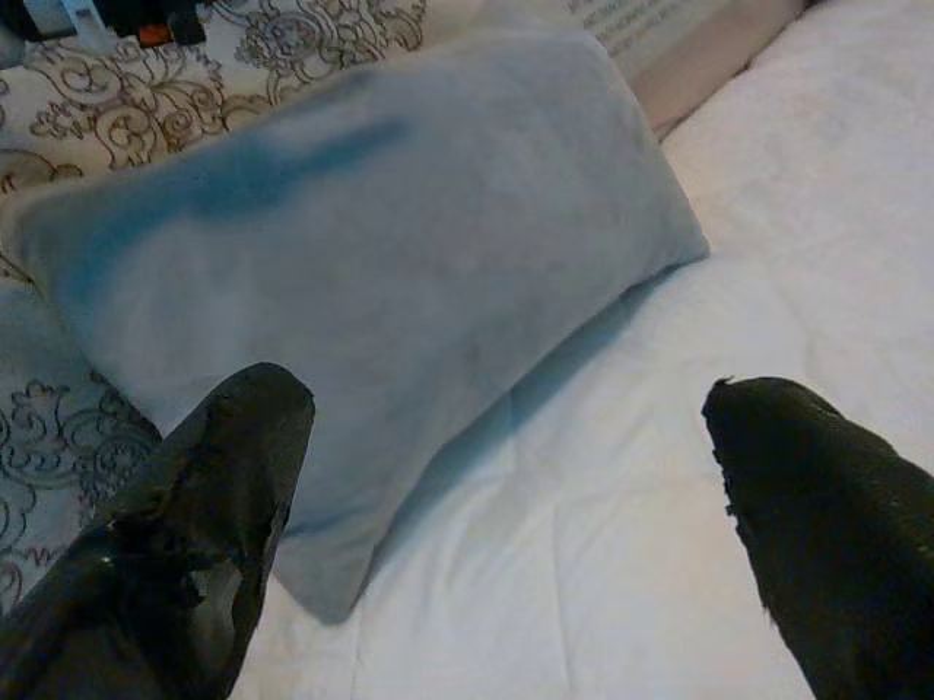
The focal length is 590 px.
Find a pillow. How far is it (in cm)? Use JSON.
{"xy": [397, 239], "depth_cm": 30.3}
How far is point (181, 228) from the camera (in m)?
0.286
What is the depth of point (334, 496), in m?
0.292
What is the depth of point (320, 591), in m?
0.303
